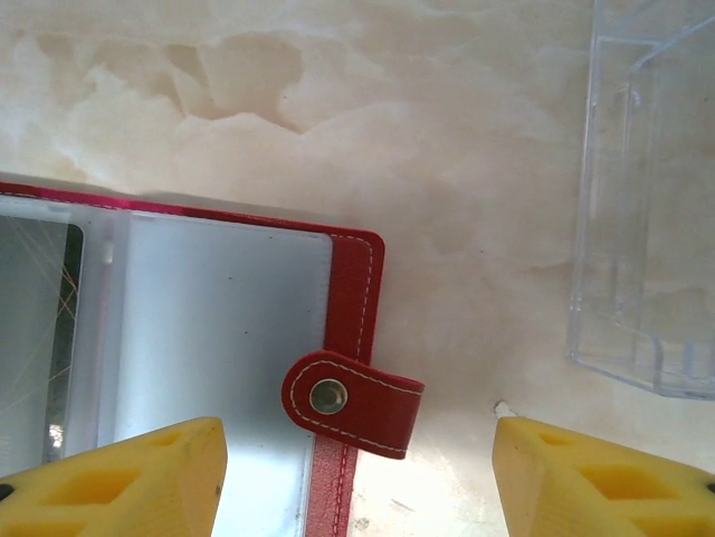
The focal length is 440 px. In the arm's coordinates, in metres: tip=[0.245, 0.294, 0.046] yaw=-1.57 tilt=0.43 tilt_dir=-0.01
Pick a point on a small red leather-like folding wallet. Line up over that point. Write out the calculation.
Small red leather-like folding wallet: at (152, 316)
Spot straight below the gripper: (359, 409)
Error right in the picture ≈ -0.060 m
Error up in the picture ≈ 0.023 m
Picture right, in the arm's axes = (cos(yaw), sin(yaw)) = (cos(-1.57), sin(-1.57)) = (0.001, -1.000)
Picture up, in the arm's axes = (-sin(yaw), cos(yaw)) = (1.000, 0.001)
Move = error right × picture right + error up × picture up = -0.060 × (0.001, -1.000) + 0.023 × (1.000, 0.001) = (0.023, 0.060) m
New position = tip + move = (0.245, 0.294) + (0.023, 0.060) = (0.268, 0.354) m
Distance to move = √(0.023² + 0.060²) = 0.064 m
Already lined up (within 0.02 m)? 0.064 ≥ 0.02, so no
